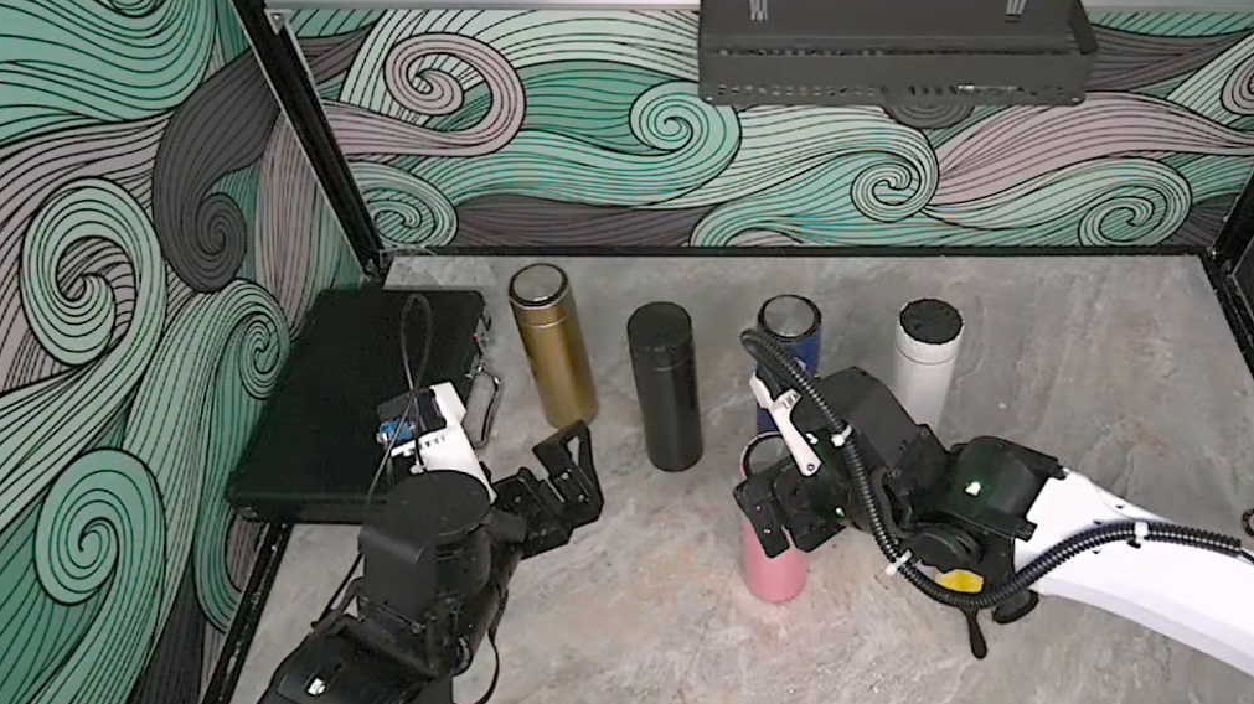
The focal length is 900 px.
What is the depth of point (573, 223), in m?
1.237
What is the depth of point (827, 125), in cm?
112.9
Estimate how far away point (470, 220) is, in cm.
124.1
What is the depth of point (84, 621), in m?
0.759
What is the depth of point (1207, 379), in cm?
110.9
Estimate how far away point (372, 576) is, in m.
0.501
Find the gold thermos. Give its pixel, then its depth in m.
(543, 303), 0.894 m
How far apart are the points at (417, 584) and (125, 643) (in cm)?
51.1
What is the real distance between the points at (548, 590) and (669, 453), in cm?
19.3
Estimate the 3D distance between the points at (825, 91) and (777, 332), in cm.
34.7
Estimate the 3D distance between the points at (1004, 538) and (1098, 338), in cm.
70.1
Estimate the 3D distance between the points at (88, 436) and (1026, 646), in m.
0.872
